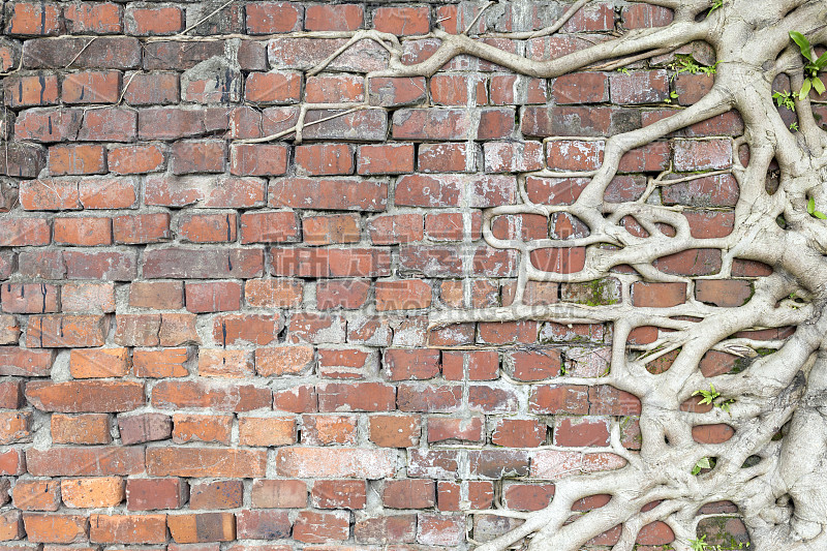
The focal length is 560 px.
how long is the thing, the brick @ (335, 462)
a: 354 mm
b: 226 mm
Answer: b
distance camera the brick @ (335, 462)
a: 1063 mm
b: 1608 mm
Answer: a
